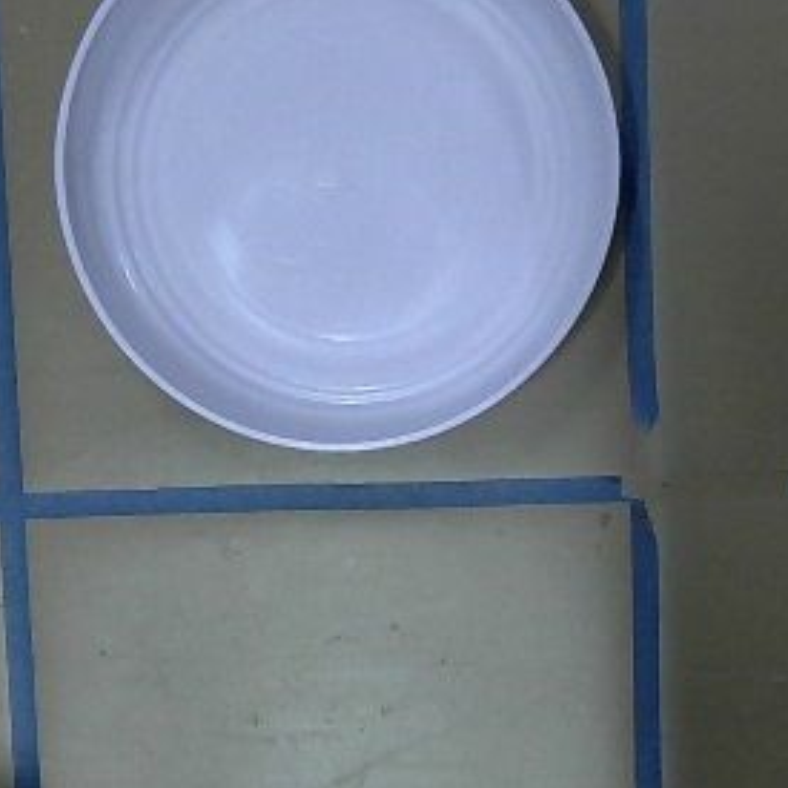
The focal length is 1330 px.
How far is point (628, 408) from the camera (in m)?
0.50
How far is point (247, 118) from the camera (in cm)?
48.7
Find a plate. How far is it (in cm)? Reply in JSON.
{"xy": [336, 159], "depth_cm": 48.9}
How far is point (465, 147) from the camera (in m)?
0.49
